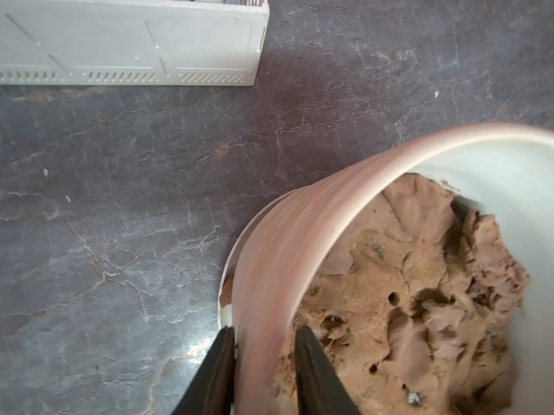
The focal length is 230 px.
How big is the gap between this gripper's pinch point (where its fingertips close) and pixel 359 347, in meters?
0.063

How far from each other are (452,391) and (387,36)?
32.7 centimetres

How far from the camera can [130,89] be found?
8.55 inches

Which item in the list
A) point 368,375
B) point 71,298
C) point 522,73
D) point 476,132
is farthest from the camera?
point 522,73

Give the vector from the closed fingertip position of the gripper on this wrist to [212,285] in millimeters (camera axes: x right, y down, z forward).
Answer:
(-59, 22, 132)

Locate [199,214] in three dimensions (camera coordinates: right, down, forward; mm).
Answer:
(-77, 6, 227)

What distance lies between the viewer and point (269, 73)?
25.0cm

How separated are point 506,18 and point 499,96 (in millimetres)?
104

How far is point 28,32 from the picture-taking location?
14.7 centimetres

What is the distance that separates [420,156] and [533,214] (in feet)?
0.342

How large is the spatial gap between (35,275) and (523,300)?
14.24 inches

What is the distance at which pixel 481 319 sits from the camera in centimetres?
14.8

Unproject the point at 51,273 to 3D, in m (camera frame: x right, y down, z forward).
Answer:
(-0.200, 0.055, 0.196)

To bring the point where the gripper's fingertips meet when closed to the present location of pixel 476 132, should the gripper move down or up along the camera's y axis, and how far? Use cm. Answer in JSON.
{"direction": "up", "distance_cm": 7.3}

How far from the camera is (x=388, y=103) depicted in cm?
28.1

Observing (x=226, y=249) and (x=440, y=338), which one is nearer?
(x=440, y=338)

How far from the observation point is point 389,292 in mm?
138

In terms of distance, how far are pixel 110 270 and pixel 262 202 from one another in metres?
0.154

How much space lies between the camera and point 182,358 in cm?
21.8

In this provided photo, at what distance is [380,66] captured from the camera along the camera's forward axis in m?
0.281

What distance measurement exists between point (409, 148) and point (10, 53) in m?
0.269

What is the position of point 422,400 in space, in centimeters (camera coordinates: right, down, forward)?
(8.3, 10.3, 13.8)

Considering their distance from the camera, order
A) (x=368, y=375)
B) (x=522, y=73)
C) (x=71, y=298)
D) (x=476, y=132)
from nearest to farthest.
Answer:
1. (x=476, y=132)
2. (x=368, y=375)
3. (x=71, y=298)
4. (x=522, y=73)

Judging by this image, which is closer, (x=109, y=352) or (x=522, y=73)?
(x=109, y=352)

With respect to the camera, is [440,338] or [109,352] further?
[109,352]

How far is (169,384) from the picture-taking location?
215 millimetres

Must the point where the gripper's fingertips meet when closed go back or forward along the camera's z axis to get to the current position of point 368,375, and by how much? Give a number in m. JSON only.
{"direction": "forward", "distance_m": 0.033}
